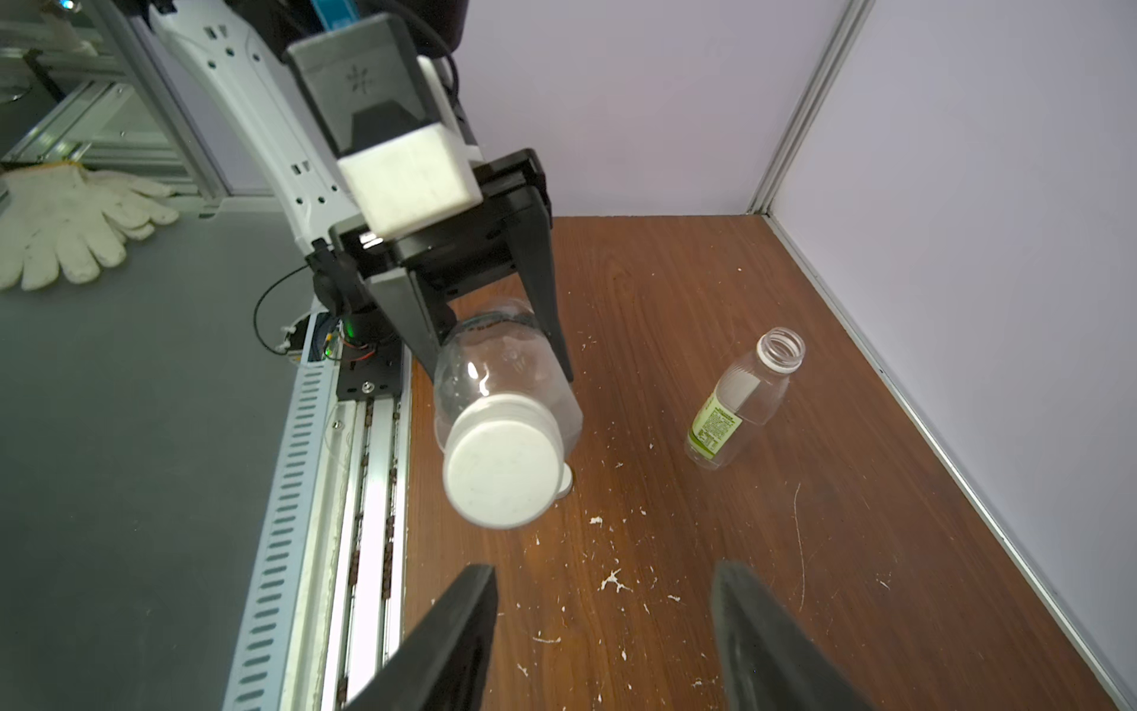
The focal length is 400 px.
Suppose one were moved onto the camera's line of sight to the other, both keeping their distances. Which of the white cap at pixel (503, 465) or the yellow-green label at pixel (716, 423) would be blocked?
The yellow-green label
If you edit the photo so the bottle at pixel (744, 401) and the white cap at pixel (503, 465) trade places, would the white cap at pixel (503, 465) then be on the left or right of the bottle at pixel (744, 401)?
Right
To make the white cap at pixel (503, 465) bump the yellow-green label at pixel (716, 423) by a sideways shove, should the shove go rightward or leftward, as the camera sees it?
Rightward
